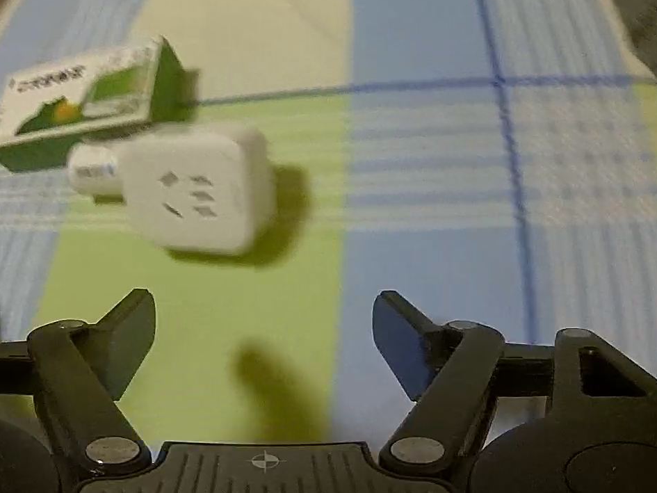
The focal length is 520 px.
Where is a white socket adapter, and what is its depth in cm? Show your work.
Position in the image: (194, 186)
Endpoints: (168, 126), (175, 249)
Span in pixels = √((175 − 168)² + (249 − 126)²) = 123 px
Actual span ≈ 5.1 cm
Distance = focal length × actual span ÷ span in pixels = 520 × 5.1 ÷ 123 = 21.6 cm
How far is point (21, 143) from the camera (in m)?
0.268
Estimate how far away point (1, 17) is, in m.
0.407
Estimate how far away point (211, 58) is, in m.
0.297
